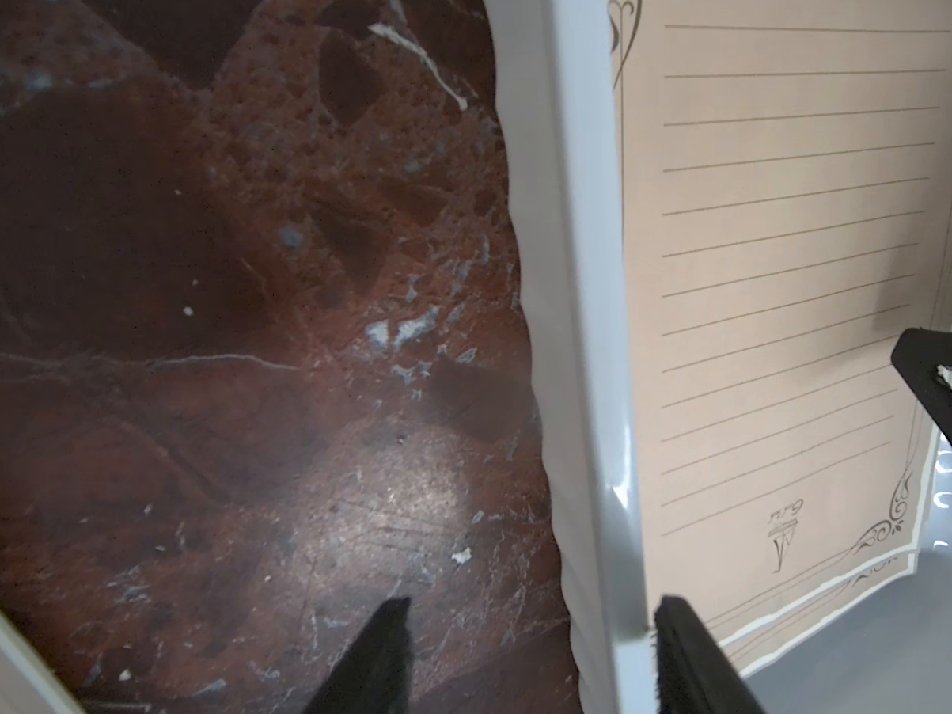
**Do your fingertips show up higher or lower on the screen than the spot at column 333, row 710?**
Higher

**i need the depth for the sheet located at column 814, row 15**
~6.6 inches

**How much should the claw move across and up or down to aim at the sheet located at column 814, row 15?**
Right 3.5 inches / up 3.7 inches

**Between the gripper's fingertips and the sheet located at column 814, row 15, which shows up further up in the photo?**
The sheet located at column 814, row 15

